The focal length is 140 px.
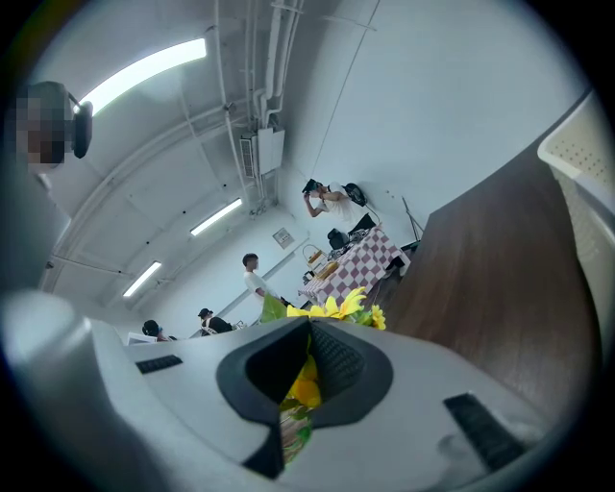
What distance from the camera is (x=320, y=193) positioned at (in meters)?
1.717

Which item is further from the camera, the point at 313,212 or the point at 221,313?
the point at 221,313

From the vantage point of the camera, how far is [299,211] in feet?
12.879

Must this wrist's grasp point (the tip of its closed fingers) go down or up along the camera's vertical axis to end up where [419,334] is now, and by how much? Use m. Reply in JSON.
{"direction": "down", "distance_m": 0.107}

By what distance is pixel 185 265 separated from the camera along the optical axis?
3.230 meters

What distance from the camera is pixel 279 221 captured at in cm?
431.3

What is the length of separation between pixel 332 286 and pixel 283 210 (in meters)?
3.751

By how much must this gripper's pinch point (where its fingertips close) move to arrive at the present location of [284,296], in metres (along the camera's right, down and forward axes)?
(-0.653, 1.390, 3.674)

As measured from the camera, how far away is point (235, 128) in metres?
1.887

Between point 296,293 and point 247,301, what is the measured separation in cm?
132.9

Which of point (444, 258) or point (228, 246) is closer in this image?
point (444, 258)

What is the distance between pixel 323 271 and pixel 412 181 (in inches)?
55.78

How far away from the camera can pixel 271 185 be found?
3.694 meters

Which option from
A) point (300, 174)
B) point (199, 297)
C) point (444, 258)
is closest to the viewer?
point (444, 258)

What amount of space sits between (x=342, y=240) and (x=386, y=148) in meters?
1.983

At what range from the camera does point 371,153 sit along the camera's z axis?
1519 millimetres

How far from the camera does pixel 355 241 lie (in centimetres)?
144.0

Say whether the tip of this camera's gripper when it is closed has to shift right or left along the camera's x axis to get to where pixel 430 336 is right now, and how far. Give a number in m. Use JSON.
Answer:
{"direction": "right", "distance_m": 0.204}

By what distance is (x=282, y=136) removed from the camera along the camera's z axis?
6.895ft

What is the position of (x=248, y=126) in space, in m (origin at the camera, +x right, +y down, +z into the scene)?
(-0.947, -1.826, 1.803)

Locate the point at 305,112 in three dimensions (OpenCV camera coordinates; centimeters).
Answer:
(-6.1, -192.1, 171.0)

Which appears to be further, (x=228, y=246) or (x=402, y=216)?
(x=228, y=246)

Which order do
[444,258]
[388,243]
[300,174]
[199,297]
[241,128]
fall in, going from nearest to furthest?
[444,258] < [388,243] < [241,128] < [300,174] < [199,297]

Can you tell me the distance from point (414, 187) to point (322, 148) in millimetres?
1431

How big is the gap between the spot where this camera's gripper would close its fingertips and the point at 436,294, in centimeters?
29.4

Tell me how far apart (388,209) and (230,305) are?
404.9cm

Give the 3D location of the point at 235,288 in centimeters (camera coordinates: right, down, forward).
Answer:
(-191.6, 118.7, 347.0)
